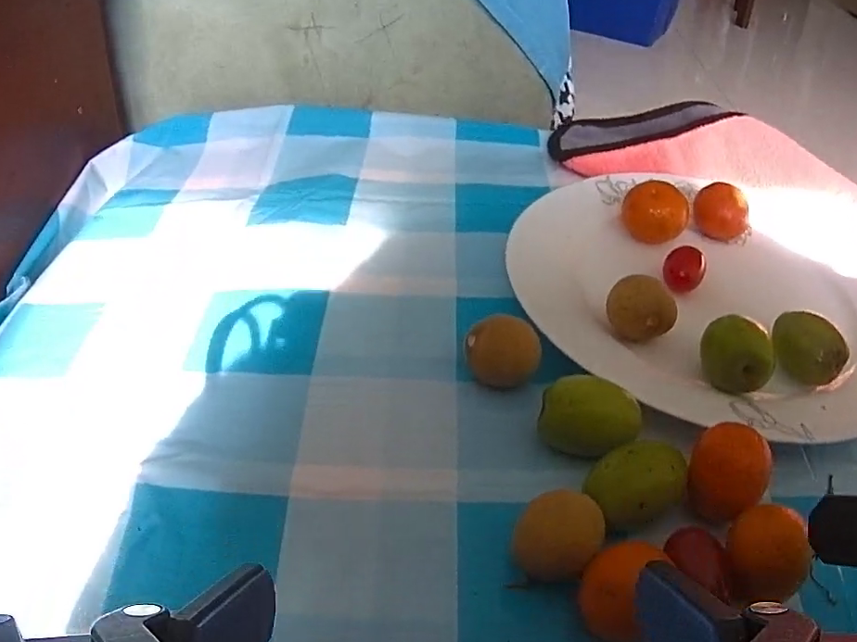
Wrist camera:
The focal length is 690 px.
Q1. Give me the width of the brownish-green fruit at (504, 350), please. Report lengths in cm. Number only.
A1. 2.8

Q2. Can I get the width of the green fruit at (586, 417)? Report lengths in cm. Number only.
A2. 3.5

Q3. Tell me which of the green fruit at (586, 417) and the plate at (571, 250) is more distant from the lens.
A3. plate

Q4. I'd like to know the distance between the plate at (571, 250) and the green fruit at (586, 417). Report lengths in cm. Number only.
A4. 11.9

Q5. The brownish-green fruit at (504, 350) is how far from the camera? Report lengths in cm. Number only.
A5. 25.2

